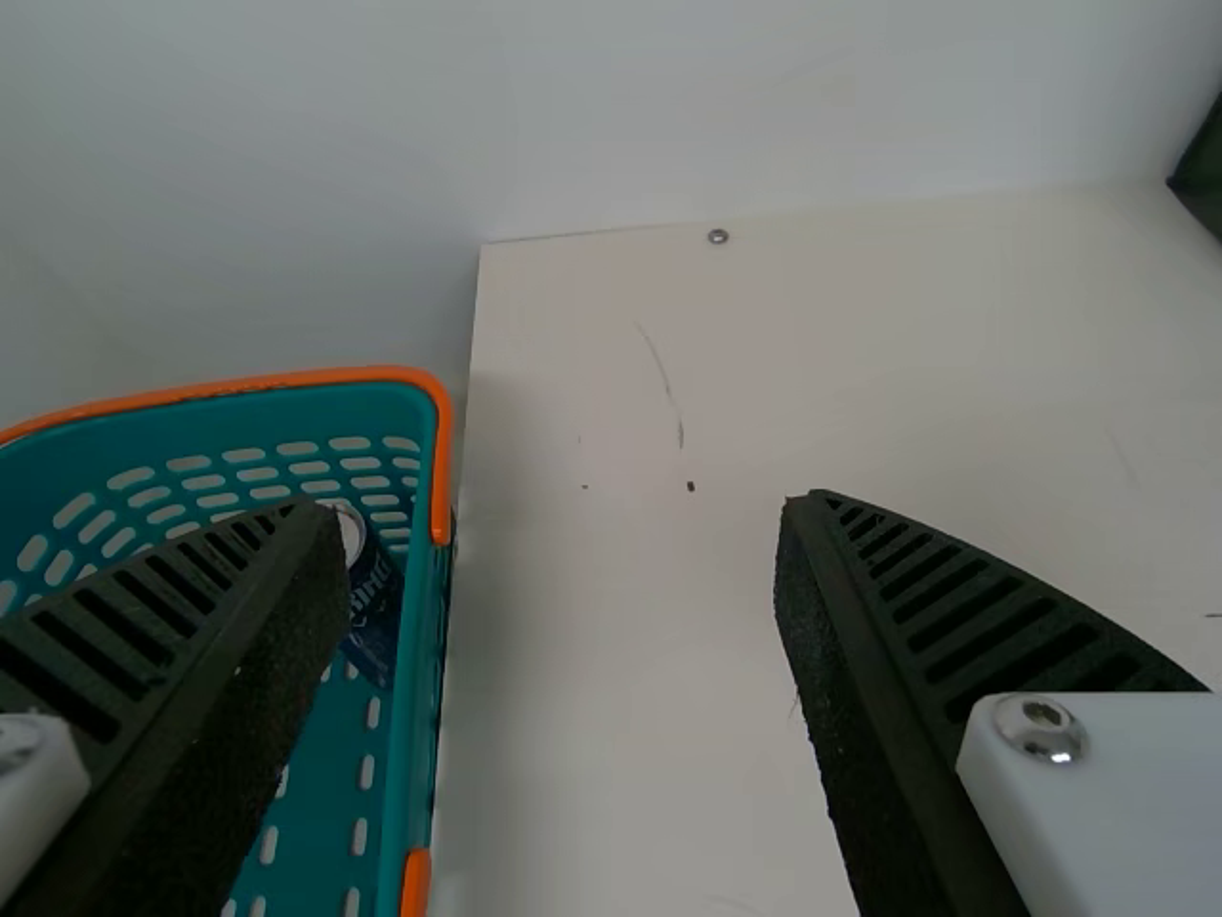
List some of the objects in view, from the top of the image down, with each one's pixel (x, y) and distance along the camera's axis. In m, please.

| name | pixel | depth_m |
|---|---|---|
| teal plastic basket | [90, 488] | 0.442 |
| dark blue can | [377, 587] | 0.399 |

